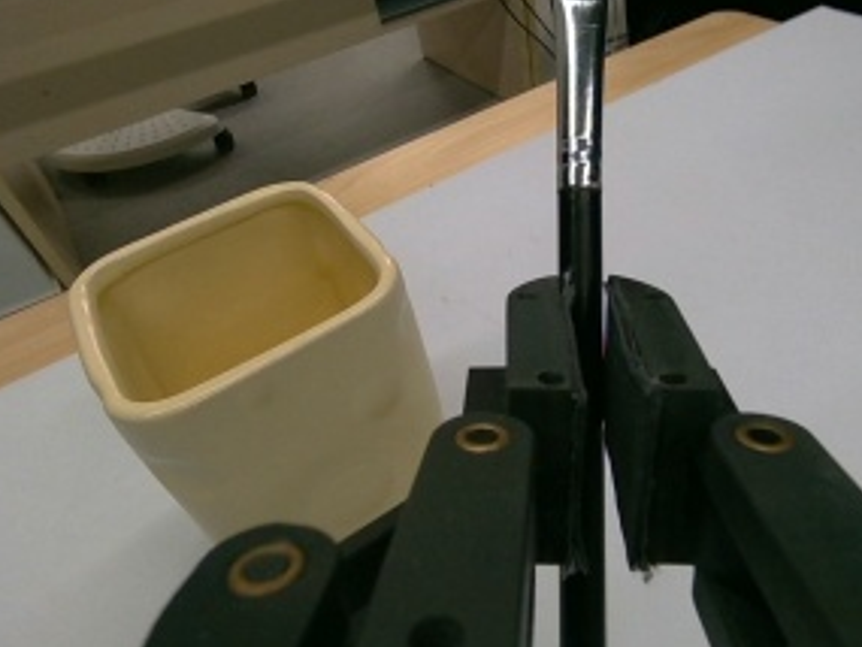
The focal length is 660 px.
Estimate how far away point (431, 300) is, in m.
0.337
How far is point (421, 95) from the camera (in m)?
1.900
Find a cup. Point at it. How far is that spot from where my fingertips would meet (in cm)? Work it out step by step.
Where the fingertips would meet: pixel (573, 339), depth ≈ 11.4 cm
Cup: pixel (246, 331), depth ≈ 24.0 cm
Forward = object depth - fingertip depth = 24.0 - 11.4 = 12.6 cm
Right of the fingertips ≈ -10.9 cm
Down from the fingertips ≈ 0.5 cm
Distance = sqrt(forward^2 + right^2 + down^2) = sqrt(12.6^2 + (-10.9)^2 + 0.5^2) = 16.7 cm
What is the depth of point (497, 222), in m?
0.381
